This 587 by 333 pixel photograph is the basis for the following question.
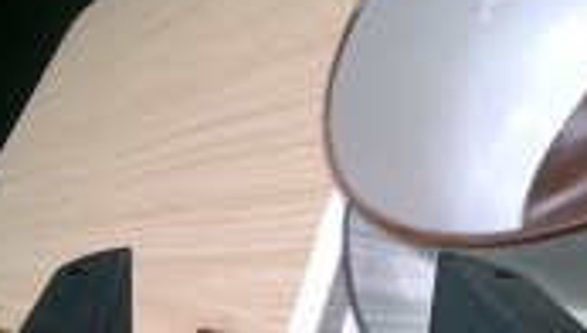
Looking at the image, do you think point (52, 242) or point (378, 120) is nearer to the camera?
point (378, 120)

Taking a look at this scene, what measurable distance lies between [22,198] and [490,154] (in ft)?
1.526

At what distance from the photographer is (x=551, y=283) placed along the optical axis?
0.344 ft

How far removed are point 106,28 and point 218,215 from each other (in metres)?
0.365

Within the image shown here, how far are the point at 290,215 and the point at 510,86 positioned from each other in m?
0.129

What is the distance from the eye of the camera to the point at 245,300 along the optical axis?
28.1cm

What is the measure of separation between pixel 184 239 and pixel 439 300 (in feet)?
0.837

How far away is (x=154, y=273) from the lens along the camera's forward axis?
345mm

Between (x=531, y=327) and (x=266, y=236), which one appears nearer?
(x=531, y=327)

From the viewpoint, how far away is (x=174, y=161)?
397 mm

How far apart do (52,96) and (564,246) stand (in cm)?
61.8

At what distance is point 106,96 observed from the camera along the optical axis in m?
0.542

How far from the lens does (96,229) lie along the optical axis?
0.423 m

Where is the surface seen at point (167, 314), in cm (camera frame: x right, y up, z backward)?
(-5.5, -6.5, -31.5)

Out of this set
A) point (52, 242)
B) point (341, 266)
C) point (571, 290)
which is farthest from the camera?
point (52, 242)

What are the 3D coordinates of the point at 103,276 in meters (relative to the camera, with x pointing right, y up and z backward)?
(-0.024, -0.014, -0.091)

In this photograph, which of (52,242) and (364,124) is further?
(52,242)

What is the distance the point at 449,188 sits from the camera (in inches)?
6.55

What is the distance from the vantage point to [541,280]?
10.5 cm

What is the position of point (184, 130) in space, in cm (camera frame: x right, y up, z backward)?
(-6.1, 1.9, -41.0)

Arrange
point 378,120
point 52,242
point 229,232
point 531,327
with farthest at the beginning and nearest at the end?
point 52,242, point 229,232, point 378,120, point 531,327

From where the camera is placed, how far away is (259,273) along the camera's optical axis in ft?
0.936

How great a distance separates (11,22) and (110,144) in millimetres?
952
